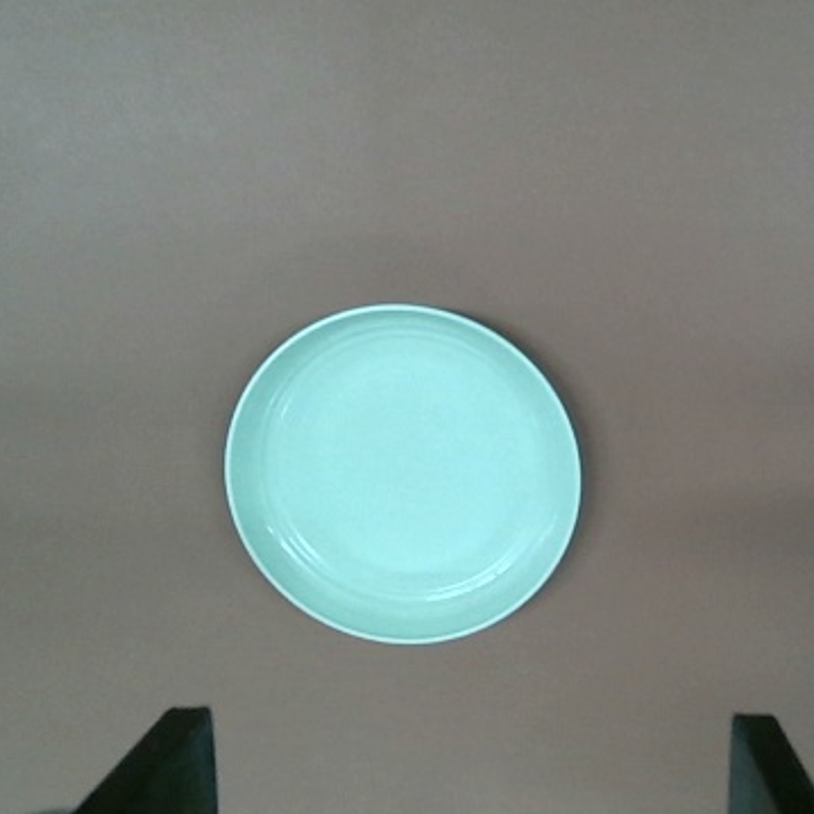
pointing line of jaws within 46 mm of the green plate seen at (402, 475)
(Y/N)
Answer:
N.
